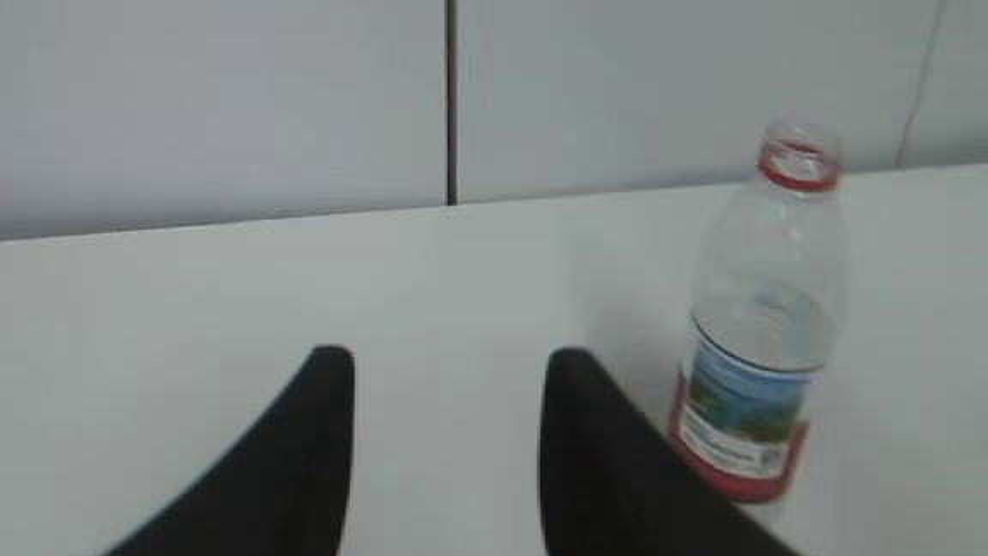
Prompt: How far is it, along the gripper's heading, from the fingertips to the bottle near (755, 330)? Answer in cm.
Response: Moving straight along its axis, the tool tip reaches the level of the bottle near (755, 330) after 21.4 cm.

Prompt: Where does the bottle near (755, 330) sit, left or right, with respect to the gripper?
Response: In the photo, the bottle near (755, 330) is found to the right of the gripper.

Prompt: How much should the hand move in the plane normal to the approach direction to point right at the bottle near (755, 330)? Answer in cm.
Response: The in-plane displacement from the gripper axis to the bottle near (755, 330) amounts to 13.1 cm right and 12.0 cm down.

